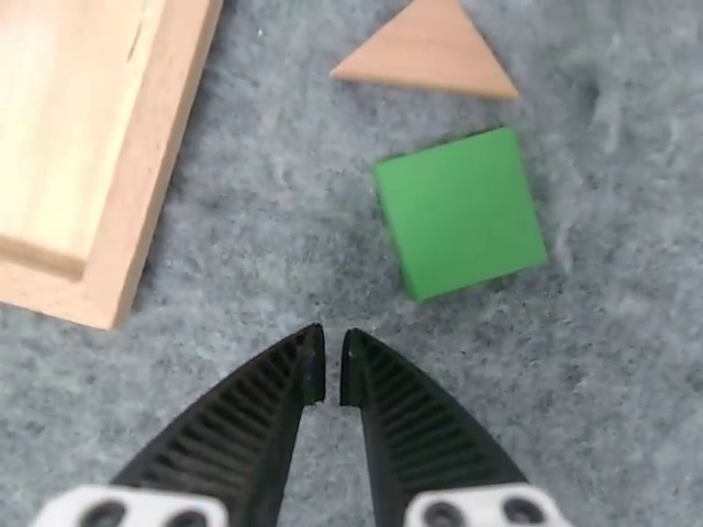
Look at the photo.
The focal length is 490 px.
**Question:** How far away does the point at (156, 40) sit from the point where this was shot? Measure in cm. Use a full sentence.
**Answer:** The picture puts the point at (156, 40) at a depth of 11.8 cm.

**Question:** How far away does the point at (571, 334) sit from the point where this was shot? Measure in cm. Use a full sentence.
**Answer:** The picture puts the point at (571, 334) at a depth of 13.7 cm.

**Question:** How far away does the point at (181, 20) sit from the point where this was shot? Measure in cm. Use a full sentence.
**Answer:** The picture puts the point at (181, 20) at a depth of 11.9 cm.

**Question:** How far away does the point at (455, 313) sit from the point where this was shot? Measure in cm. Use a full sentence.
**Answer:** The picture puts the point at (455, 313) at a depth of 13.4 cm.

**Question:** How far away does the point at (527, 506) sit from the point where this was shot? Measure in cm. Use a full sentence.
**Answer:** The picture puts the point at (527, 506) at a depth of 7.5 cm.

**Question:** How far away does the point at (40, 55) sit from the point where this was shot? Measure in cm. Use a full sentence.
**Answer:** The picture puts the point at (40, 55) at a depth of 12.0 cm.

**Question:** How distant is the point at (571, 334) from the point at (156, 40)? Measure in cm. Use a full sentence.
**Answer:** The distance from the point at (156, 40) to the point at (571, 334) is 13.0 cm.

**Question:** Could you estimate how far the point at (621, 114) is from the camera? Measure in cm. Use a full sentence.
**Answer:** By my estimate, the point at (621, 114) is 13.3 cm from the camera.

